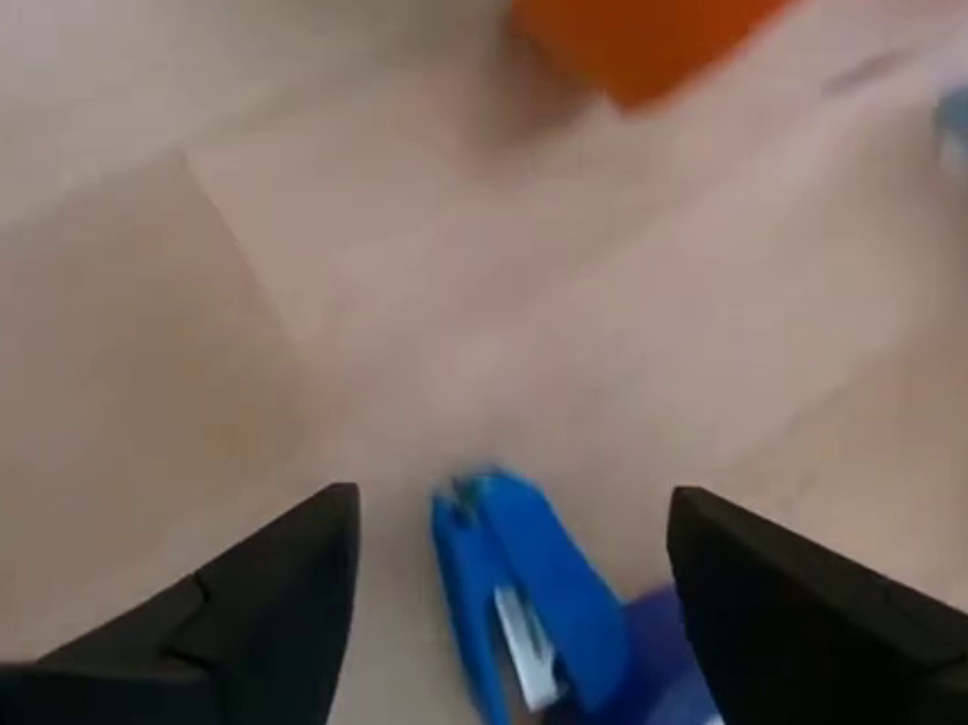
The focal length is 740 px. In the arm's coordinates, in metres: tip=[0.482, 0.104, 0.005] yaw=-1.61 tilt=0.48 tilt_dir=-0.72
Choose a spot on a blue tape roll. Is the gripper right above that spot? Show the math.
Blue tape roll: pixel (658, 708)
Where the gripper would land: (528, 522)
Error right in the picture ≈ 0.017 m
Error up in the picture ≈ -0.027 m
Picture right, in the arm's axes = (cos(yaw), sin(yaw)) = (cos(-1.61), sin(-1.61)) = (-0.039, -0.999)
Picture up, in the arm's axes = (-sin(yaw), cos(yaw)) = (0.999, -0.039)
Move = error right × picture right + error up × picture up = 0.017 × (-0.039, -0.999) + (-0.027) × (0.999, -0.039) = (-0.028, -0.016) m
Target = tip + move = (0.482, 0.104) + (-0.028, -0.016) = (0.454, 0.088) m
Length of the move = √((-0.028)² + (-0.016)²) = 0.032 m
Lined up (within 0.02 m)? 0.032 ≥ 0.02, so no
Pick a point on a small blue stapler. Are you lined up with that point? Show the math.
Small blue stapler: pixel (515, 603)
Where the gripper would land: (528, 522)
Error right in the picture ≈ -0.002 m
Error up in the picture ≈ -0.012 m
Picture right, in the arm's axes = (cos(yaw), sin(yaw)) = (cos(-1.61), sin(-1.61)) = (-0.039, -0.999)
Picture up, in the arm's axes = (-sin(yaw), cos(yaw)) = (0.999, -0.039)
Move = error right × picture right + error up × picture up = -0.002 × (-0.039, -0.999) + (-0.012) × (0.999, -0.039) = (-0.012, 0.002) m
Target = tip + move = (0.482, 0.104) + (-0.012, 0.002) = (0.470, 0.106) m
Length of the move = √((-0.012)² + 0.002²) = 0.012 m
Lined up (within 0.02 m)? 0.012 < 0.02, so yes
